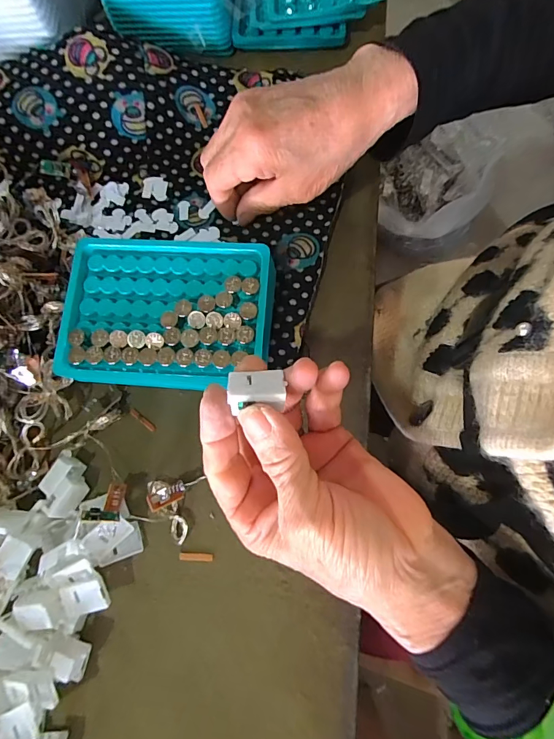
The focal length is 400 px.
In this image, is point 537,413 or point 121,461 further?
point 121,461

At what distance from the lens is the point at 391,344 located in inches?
14.99

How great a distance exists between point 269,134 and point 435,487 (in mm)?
253

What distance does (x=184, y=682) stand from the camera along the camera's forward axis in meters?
0.246

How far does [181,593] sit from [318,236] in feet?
0.861

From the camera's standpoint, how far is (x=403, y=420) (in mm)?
301

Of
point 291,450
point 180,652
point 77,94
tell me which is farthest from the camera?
point 77,94

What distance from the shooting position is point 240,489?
0.196 metres

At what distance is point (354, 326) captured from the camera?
284 millimetres

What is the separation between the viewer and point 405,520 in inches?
7.33

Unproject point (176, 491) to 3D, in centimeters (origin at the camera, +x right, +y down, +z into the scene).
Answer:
(-6.3, 7.7, 25.0)

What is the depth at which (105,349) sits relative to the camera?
24.7 cm

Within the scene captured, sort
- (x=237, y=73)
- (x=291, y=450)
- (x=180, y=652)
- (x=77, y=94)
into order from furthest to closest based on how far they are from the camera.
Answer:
(x=237, y=73), (x=77, y=94), (x=180, y=652), (x=291, y=450)

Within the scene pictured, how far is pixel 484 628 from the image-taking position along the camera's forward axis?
0.601 feet

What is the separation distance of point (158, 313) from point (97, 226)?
0.110 m

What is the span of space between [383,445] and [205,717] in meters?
0.310

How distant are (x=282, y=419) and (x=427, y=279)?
30.8 cm

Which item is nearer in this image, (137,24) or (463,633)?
(463,633)

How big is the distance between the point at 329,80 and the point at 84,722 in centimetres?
40.9

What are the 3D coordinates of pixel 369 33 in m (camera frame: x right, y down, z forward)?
(0.081, -0.297, 0.345)

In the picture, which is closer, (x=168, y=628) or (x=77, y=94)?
(x=168, y=628)

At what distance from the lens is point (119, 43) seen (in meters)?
0.291

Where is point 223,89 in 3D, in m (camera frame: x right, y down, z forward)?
(-0.043, -0.227, 0.317)
